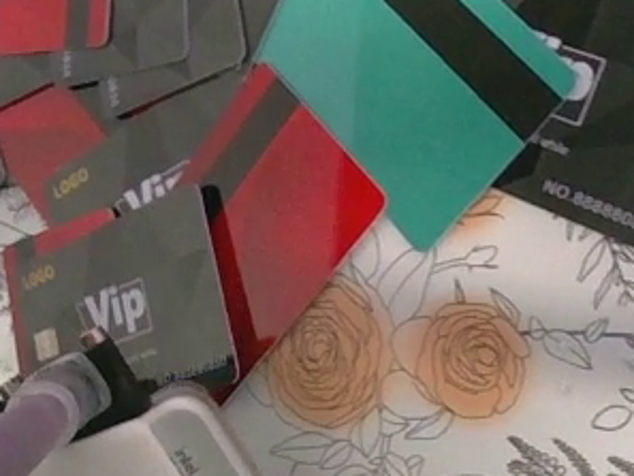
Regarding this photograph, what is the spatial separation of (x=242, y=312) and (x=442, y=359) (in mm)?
59

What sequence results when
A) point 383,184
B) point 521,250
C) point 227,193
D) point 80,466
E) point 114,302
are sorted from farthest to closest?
point 114,302 → point 227,193 → point 383,184 → point 521,250 → point 80,466

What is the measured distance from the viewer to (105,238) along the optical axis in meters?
0.271

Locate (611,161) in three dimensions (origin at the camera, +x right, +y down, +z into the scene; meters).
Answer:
(0.061, -0.016, 0.186)

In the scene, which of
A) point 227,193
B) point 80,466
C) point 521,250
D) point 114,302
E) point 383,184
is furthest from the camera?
point 114,302

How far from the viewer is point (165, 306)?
25.6 cm

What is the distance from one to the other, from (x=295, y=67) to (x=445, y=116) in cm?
4.5

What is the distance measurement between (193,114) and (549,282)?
0.112 m

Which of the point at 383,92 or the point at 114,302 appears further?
the point at 114,302

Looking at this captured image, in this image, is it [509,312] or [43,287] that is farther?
[43,287]

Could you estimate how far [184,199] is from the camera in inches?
9.96

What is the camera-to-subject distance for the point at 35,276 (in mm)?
288

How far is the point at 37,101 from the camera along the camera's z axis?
0.292 metres

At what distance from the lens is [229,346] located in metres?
0.243

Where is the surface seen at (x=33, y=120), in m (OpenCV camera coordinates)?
(-0.087, -0.036, 0.292)

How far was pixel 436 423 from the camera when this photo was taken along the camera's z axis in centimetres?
20.8

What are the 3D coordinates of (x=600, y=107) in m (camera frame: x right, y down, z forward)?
(0.059, -0.027, 0.188)

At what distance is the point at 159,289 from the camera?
0.258m

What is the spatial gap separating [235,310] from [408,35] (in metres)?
0.084

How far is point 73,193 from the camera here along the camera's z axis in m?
0.280

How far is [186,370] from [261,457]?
3.2cm

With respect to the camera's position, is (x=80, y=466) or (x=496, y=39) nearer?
(x=80, y=466)
